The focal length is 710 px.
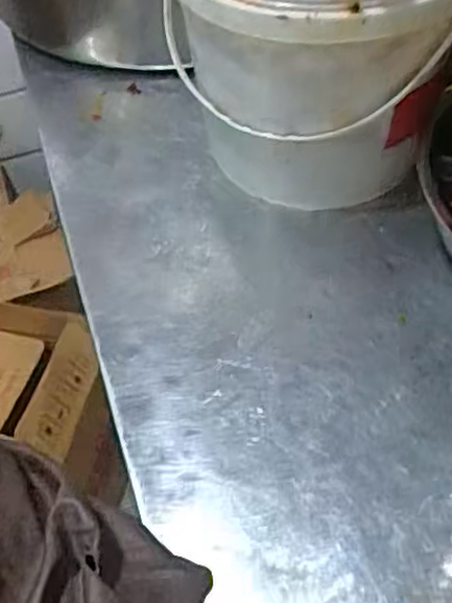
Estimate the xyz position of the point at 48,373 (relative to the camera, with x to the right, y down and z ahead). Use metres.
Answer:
(-0.267, 0.108, 1.074)

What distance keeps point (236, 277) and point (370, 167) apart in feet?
0.461

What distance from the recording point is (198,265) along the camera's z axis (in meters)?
0.592

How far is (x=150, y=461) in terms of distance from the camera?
48.8 centimetres

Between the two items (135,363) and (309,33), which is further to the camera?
(135,363)

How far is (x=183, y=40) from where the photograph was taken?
0.627 m

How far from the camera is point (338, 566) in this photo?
44.6 cm

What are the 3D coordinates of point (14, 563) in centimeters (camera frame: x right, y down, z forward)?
(-7.8, 9.6, 26.8)

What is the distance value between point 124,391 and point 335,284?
189mm

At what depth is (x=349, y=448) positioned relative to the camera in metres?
0.487

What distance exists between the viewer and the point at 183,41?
2.069 ft

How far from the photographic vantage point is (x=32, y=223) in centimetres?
124.9

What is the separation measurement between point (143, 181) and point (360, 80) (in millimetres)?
244

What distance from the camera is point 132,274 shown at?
1.929 ft

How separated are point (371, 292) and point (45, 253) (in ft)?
2.475

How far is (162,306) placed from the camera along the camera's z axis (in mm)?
573

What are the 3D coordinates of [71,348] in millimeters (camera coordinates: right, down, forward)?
(-230, 69, 1061)

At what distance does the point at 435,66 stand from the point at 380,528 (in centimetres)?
32.1

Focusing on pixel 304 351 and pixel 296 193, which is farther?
pixel 296 193

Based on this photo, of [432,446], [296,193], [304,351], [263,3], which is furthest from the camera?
[296,193]

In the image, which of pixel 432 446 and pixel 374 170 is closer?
pixel 432 446

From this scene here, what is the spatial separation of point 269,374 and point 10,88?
0.954 meters

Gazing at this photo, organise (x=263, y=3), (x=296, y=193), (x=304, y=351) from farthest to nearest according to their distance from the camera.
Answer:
(x=296, y=193), (x=304, y=351), (x=263, y=3)
